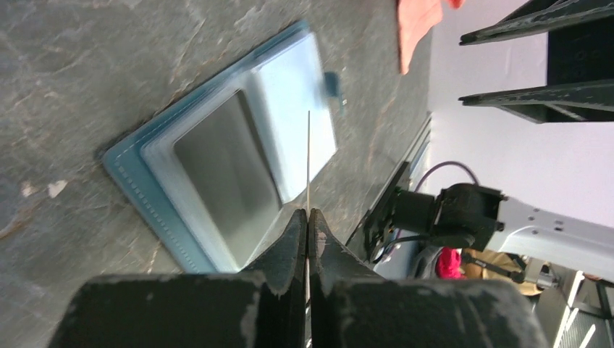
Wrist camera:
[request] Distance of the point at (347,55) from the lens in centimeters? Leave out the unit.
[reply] 28.8
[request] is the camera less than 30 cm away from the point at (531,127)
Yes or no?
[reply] No
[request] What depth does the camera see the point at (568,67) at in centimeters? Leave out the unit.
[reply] 19.4
